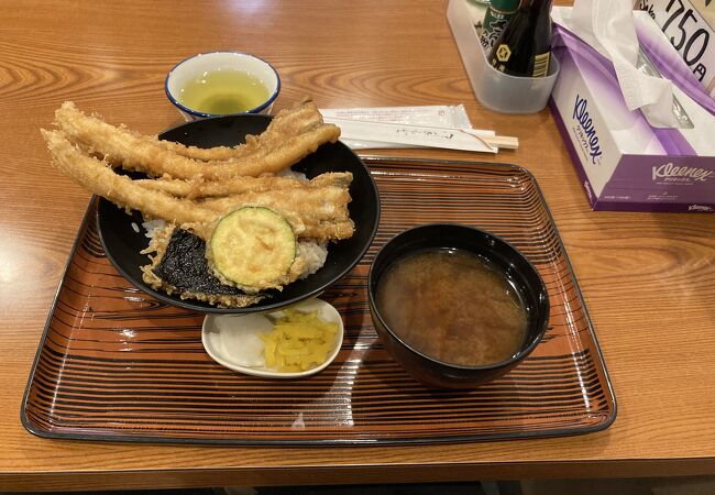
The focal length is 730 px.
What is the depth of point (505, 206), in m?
0.564
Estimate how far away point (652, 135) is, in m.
0.541
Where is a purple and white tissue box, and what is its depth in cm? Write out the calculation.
Location: (627, 134)
Edge pixels: (554, 7), (693, 211)
Apparent size = √((693 - 554)² + (211 - 7)²) = 247 px
Actual size ≈ 18.8 cm
Depth = focal length × actual size / apparent size = 730 × 18.8 / 247 = 55.6 cm
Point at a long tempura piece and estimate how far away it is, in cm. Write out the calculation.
Location: (216, 202)
Edge pixels: (53, 158), (350, 235)
Apparent size = √((350 - 53)² + (235 - 158)²) = 307 px
Actual size ≈ 20.3 cm
Depth = focal length × actual size / apparent size = 730 × 20.3 / 307 = 48.3 cm
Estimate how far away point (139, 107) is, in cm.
61.4
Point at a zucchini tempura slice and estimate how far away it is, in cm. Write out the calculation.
Location: (252, 248)
Edge pixels: (207, 250), (296, 245)
Apparent size = √((296 - 207)² + (250 - 245)²) = 89 px
Actual size ≈ 5.5 cm
Depth = focal length × actual size / apparent size = 730 × 5.5 / 89 = 45.1 cm
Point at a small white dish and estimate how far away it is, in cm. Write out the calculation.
Location: (248, 342)
Edge pixels: (204, 345), (343, 330)
Apparent size = √((343 - 204)² + (345 - 330)²) = 140 px
Actual size ≈ 8.9 cm
Depth = focal length × actual size / apparent size = 730 × 8.9 / 140 = 46.4 cm
